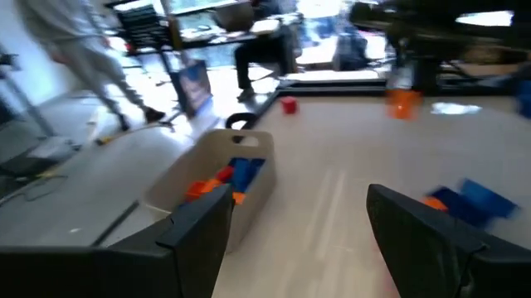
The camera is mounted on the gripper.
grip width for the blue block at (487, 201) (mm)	23
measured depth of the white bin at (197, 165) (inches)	19
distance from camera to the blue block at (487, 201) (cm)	29
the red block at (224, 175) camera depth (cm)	45
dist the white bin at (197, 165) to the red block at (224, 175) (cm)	6
